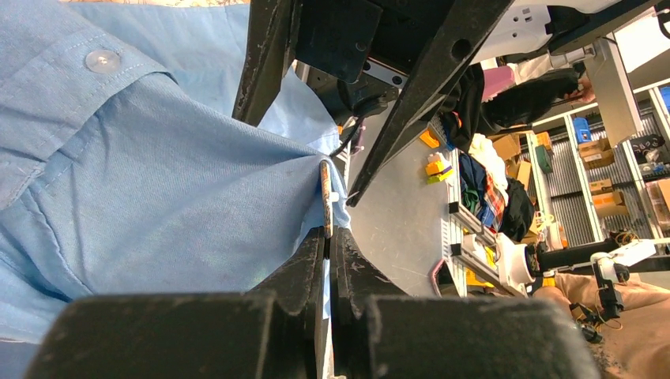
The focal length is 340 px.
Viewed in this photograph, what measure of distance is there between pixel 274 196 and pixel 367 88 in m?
0.34

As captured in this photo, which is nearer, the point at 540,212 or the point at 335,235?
the point at 335,235

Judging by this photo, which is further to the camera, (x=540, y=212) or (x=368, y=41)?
(x=540, y=212)

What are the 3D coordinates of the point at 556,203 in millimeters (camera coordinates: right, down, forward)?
(2441, 112, 3738)

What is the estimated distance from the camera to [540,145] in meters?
3.90

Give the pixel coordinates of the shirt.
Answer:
(157,174)

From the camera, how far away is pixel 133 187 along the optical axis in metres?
0.19

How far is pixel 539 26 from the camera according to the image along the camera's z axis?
0.41 meters

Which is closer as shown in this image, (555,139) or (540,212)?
(540,212)

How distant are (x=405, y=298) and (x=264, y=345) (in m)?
0.01

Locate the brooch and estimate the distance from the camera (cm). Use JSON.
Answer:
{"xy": [325, 193], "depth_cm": 13.1}

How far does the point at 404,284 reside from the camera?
2.019ft

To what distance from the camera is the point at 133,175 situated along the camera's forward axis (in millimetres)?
194

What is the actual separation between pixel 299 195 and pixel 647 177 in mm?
4260

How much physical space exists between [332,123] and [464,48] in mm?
416

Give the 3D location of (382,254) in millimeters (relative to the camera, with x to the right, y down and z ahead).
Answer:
(80, 106, 587)

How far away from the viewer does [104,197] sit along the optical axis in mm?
197

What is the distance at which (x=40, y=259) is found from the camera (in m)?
0.19

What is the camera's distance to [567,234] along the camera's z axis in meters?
3.54
